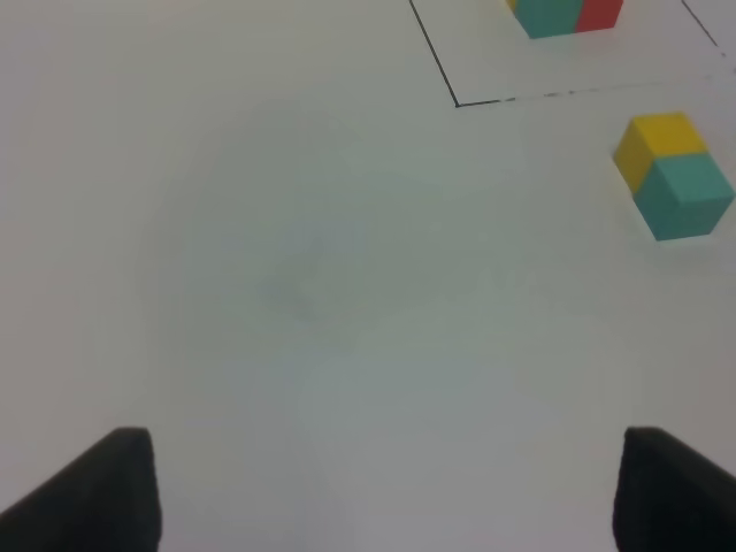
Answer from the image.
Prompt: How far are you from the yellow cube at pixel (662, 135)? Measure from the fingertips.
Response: Something like 415 mm.

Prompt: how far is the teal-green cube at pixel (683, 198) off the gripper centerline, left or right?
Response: Probably 191 mm right.

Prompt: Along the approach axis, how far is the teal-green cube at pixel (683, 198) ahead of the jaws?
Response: 320 mm more.

